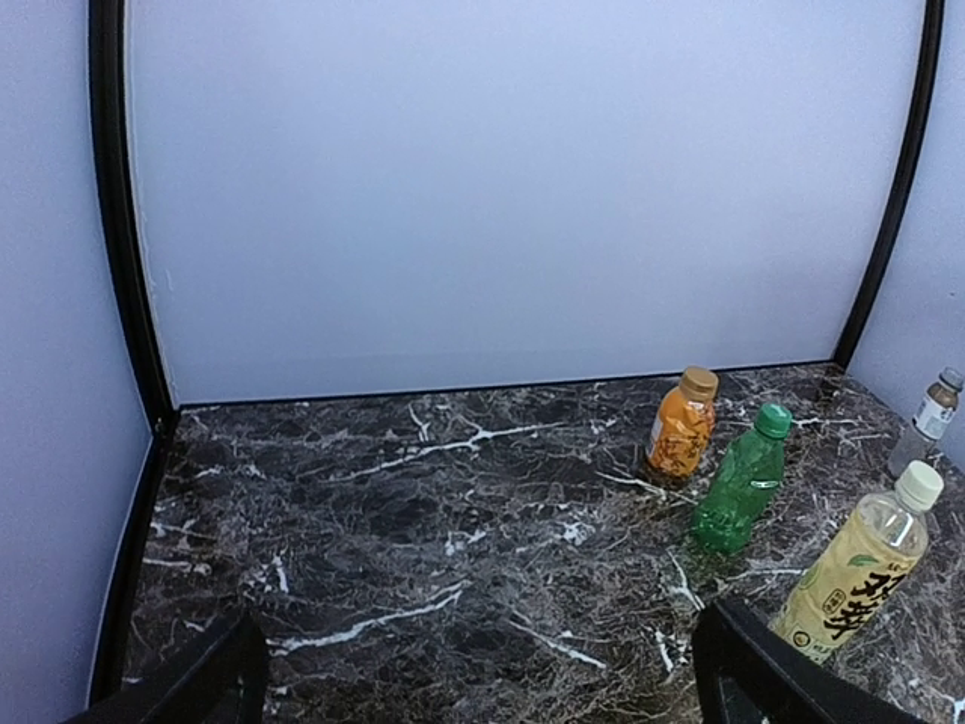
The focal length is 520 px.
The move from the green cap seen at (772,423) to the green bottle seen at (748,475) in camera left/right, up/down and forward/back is 0.010 m left, 0.047 m down and 0.018 m forward.
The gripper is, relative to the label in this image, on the left.
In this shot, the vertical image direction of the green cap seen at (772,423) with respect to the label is up.
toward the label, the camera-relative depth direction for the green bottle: closer
